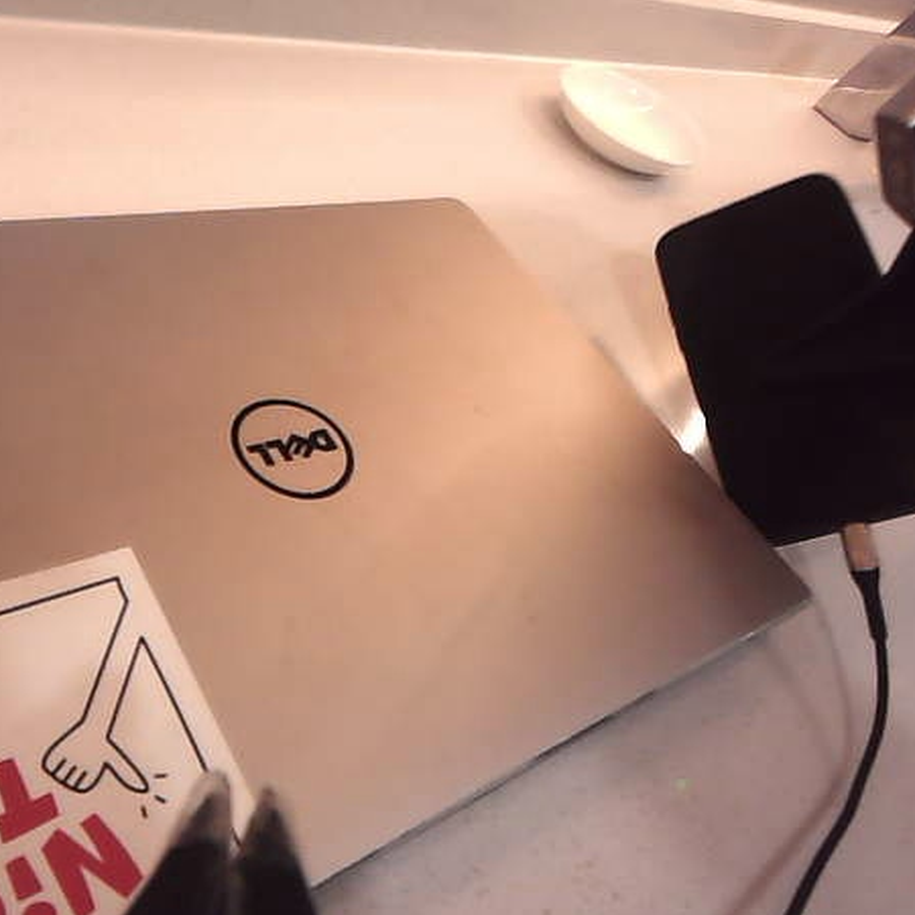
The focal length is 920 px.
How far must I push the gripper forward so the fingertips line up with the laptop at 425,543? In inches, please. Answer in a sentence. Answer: The laptop at 425,543 lies ahead of the gripper tips, along the gripper axis, by 6.6 in.
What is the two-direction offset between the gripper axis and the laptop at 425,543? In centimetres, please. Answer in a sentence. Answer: The sideways and vertical offset from the gripper's axis to the laptop at 425,543 is 3.7 cm to the right and 8.0 cm down.
